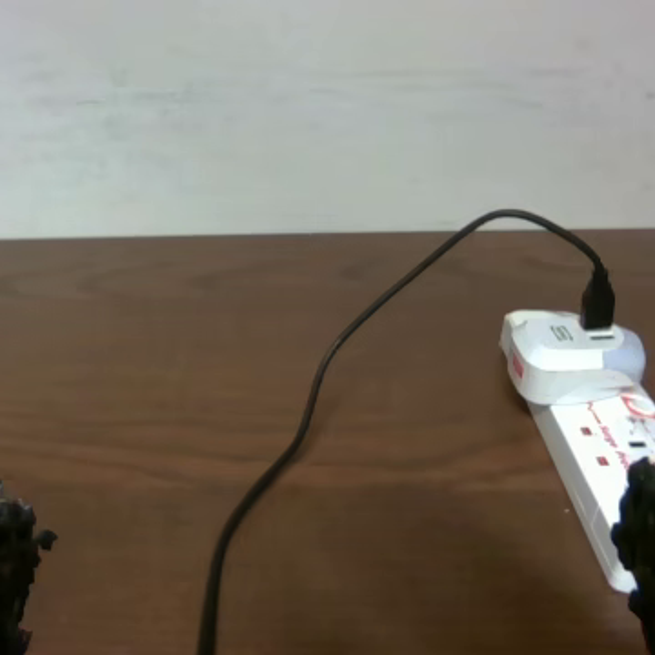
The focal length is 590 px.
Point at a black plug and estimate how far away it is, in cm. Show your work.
Position in the image: (597, 302)
Endpoints: (597, 268), (597, 328)
Size in the image = 328 - 268 = 60 px
True size ≈ 3.5 cm
Distance = focal length · true size / size in the image = 590 · 3.5 / 60 = 34.4 cm
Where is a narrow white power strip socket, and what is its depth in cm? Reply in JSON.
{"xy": [574, 366], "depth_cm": 32.1}
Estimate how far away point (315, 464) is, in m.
0.336
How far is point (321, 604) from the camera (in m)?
0.262
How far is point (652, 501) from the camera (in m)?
0.083
